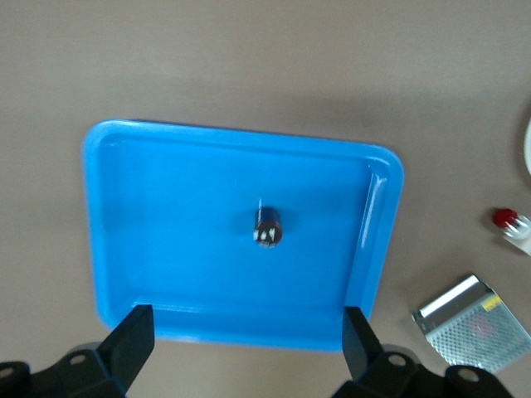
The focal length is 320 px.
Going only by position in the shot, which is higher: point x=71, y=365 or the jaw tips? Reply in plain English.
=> In the shot, the jaw tips appear higher than point x=71, y=365.
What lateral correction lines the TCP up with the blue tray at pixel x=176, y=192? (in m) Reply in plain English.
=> The arm's lateral step to align the jaws with the blue tray at pixel x=176, y=192 is 0.095 m left.
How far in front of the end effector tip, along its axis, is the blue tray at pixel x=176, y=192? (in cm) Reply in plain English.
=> Measured along the approach axis, the fingertips are short of the blue tray at pixel x=176, y=192 by 20.9 cm.
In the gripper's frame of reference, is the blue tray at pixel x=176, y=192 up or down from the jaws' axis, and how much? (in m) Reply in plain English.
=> The TCP, moving up or down in the tool frame to center on the blue tray at pixel x=176, y=192, needs to go 0.055 m up.
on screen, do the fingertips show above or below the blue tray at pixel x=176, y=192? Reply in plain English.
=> In the picture, the fingertips are below the blue tray at pixel x=176, y=192.
